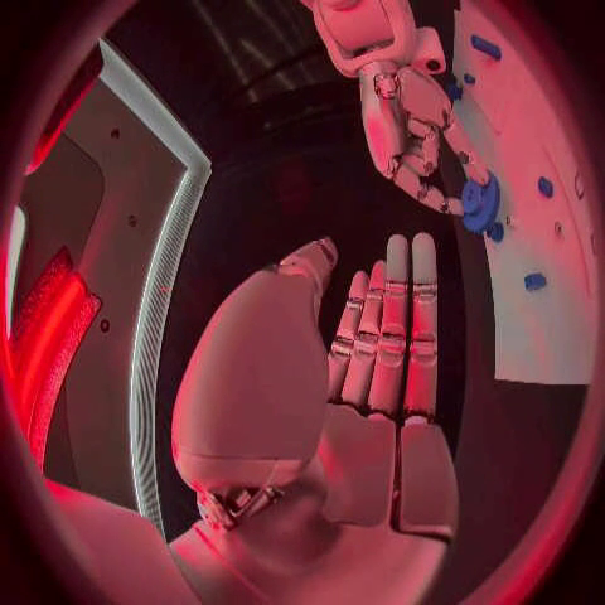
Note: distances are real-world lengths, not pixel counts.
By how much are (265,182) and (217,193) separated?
458mm

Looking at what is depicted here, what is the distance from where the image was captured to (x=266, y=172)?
951 mm

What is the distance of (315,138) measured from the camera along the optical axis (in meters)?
0.902

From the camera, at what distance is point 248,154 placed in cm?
110.8

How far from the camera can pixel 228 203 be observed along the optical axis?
99.1 cm

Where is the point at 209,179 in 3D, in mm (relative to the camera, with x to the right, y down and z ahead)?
(-840, -870, 1219)

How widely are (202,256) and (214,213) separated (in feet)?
0.897

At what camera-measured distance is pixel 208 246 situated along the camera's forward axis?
0.940 meters

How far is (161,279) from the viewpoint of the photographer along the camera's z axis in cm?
92.2

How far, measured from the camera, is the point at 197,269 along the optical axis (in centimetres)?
92.3

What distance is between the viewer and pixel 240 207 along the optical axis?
3.063ft

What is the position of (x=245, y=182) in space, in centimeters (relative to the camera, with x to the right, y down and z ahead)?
(-40.2, -64.9, 99.8)

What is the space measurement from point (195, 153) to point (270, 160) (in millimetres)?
744

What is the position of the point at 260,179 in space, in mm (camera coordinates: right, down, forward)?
(-281, -620, 947)

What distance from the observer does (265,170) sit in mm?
959

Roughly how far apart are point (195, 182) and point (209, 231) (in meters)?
0.557

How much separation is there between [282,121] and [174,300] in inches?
54.41

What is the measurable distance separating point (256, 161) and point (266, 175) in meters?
0.219
